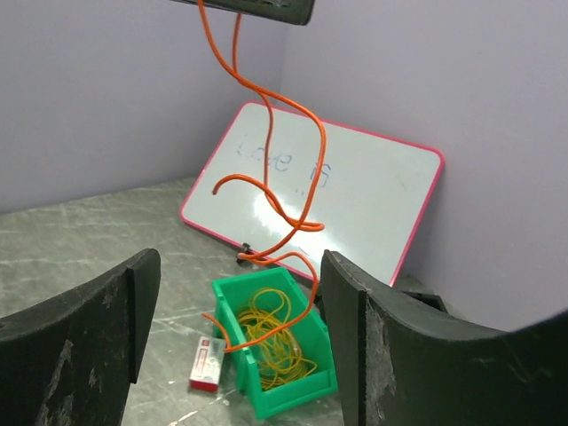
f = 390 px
* **camera distance difference pixel x=191, y=131 vs pixel x=393, y=249 (mm):** 230
* **camera-to-pixel x=46, y=66 distance (mm):** 617
* **distance from pixel x=190, y=250 to pixel x=46, y=66 (mm):** 401
* **pixel x=480, y=160 range from camera (mm):** 640
